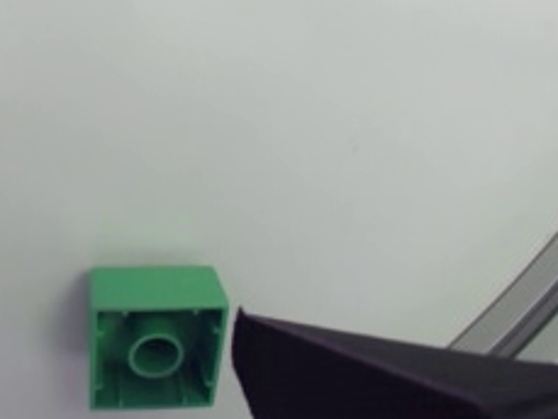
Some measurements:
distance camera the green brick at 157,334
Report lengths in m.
approx. 0.124 metres

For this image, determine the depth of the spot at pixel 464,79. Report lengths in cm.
approx. 15.3 centimetres

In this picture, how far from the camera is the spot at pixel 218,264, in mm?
approx. 147 millimetres

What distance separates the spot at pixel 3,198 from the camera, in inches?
approx. 4.8 inches

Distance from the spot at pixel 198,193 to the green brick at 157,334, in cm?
approx. 3.7 centimetres

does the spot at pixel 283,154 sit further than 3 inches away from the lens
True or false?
true

